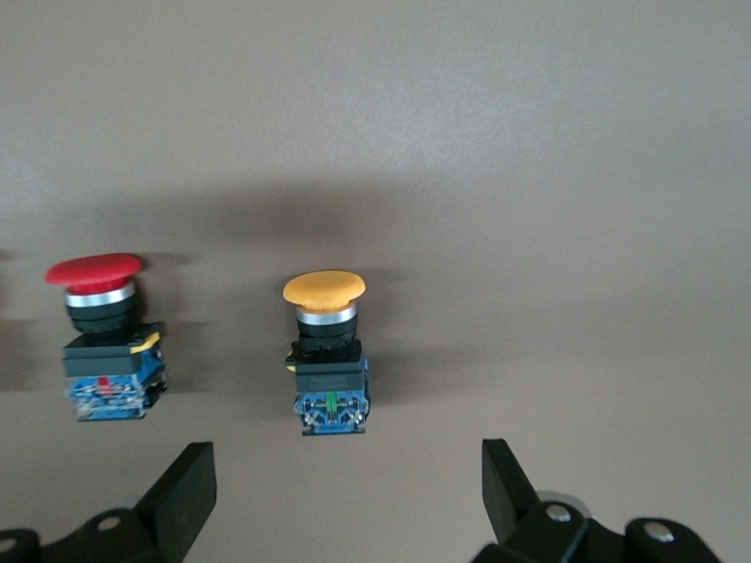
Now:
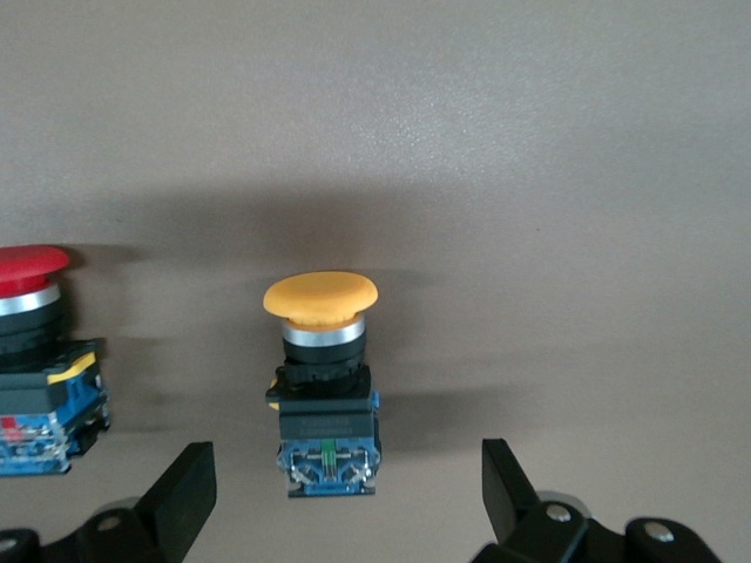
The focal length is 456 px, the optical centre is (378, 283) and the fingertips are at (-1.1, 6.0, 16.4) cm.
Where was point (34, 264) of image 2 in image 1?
[118, 268]
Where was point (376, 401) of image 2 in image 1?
[365, 365]
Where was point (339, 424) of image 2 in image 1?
[339, 381]
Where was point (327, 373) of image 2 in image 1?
[330, 344]
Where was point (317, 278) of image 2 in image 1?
[321, 276]
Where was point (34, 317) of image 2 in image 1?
[119, 306]
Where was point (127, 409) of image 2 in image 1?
[181, 374]
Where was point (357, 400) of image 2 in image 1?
[351, 363]
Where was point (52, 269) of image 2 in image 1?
[130, 272]
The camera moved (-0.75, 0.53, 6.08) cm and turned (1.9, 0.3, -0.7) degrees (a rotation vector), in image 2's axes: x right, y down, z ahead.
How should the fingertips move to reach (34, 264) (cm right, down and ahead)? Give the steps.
Same point in image 1: (118, 268)
Lens distortion: small
Without the rotation = (118, 268) rotated by (-1.9, -0.3, 0.7) degrees = (115, 280)
Parallax in x = 115 - 34 = 81 px
Pixels from centre = 115 - 378 = -263 px
Depth = (focal length × move right - pixels from centre × move ahead) / parallax = (456 × (-0.75) - (-263) × 6.08) / 81 = (-342 - (-1599.04)) / 81 = 1257.04 / 81 = 15.5 cm
Right of the camera = (x - centre x) × depth / focal length = (34 - 378) × 15.5 / 456 = -11.7 cm
Down from the camera = (y - centre y) × depth / focal length = (264 - 283) × 15.5 / 456 = -0.6 cm
From the fingertips = (right, down, depth) - fingertips = (-11.7, -0.6, 15.5) - (-1.1, 6.0, 16.4) = (-10.6, -6.6, -0.9) cm
Is that point where the fingertips would close? no
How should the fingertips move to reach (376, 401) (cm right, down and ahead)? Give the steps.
Same point in image 1: (365, 365)
Lens distortion: small
Without the rotation = (365, 365) rotated by (-1.9, -0.3, 0.7) degrees = (361, 381)
Parallax in y = 381 - 401 = -20 px
Pixels from centre = 381 - 283 = 98 px
Depth = (focal length × move down - pixels from centre × move ahead) / parallax = (456 × 0.53 - 98 × 6.08) / (-20) = (241.68 - 595.84) / (-20) = -354.16 / (-20) = 17.7 cm
Right of the camera = (x - centre x) × depth / focal length = (376 - 378) × 17.7 / 456 = -0.1 cm
Down from the camera = (y - centre y) × depth / focal length = (401 - 283) × 17.7 / 456 = 4.6 cm
From the fingertips = (right, down, depth) - fingertips = (-0.1, 4.6, 17.7) - (-1.1, 6.0, 16.4) = (1.0, -1.4, 1.3) cm
Is that point where the fingertips would close? maybe
